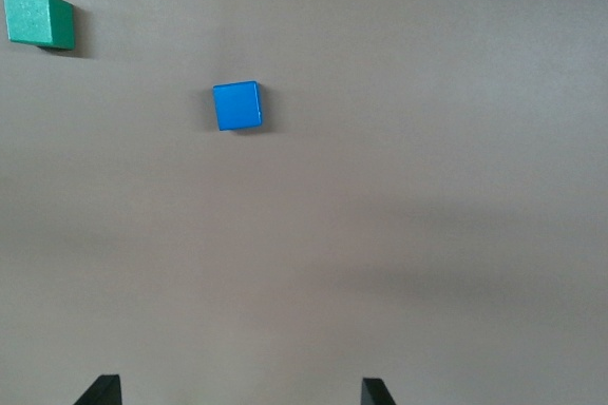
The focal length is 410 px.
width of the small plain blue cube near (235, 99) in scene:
5.1 cm.
